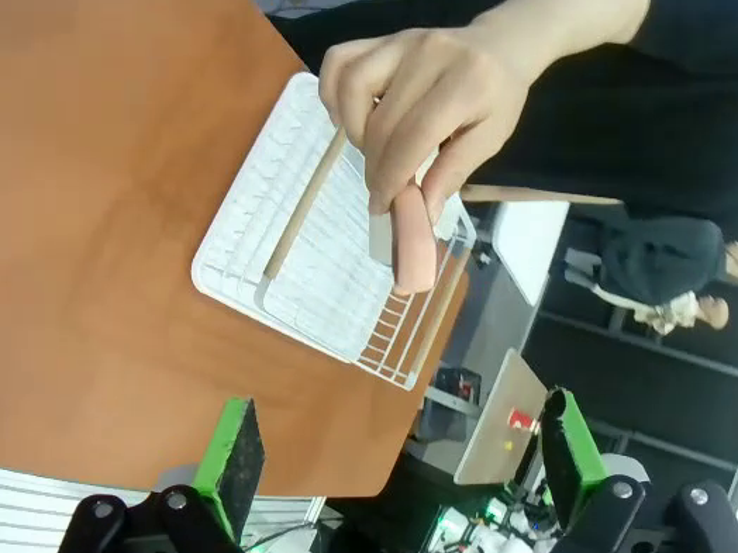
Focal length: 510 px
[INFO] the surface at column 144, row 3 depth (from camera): 428 millimeters
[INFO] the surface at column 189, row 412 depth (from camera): 625 millimeters
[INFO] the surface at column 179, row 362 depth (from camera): 594 millimeters
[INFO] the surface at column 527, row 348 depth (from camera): 4992 millimeters
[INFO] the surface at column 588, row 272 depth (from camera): 2648 millimeters
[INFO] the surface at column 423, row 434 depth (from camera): 2535 millimeters
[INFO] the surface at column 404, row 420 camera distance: 1165 millimeters
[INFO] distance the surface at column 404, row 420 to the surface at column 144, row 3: 1006 millimeters
